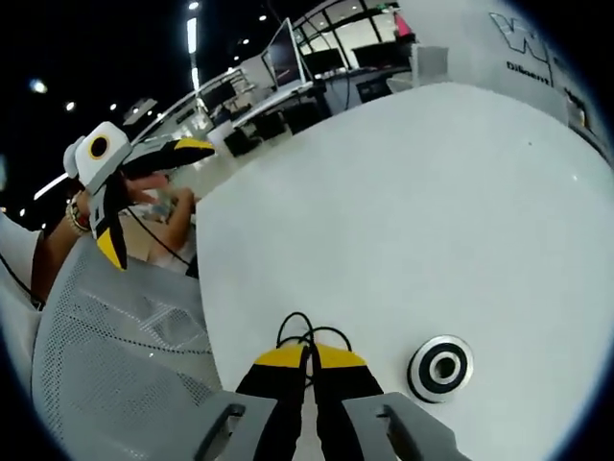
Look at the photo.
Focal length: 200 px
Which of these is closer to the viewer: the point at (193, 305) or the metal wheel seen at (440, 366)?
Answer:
The metal wheel seen at (440, 366) is nearer the lens.
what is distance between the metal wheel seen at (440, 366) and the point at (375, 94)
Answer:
Roughly 214.3 centimeters.
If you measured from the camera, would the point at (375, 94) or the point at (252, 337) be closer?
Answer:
The point at (252, 337) sits closer.
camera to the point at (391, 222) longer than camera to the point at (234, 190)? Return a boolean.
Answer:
False
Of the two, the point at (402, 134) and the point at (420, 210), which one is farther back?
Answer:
The point at (402, 134) is deeper.
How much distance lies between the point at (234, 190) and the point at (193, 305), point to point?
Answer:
It's about 24.4 centimeters.
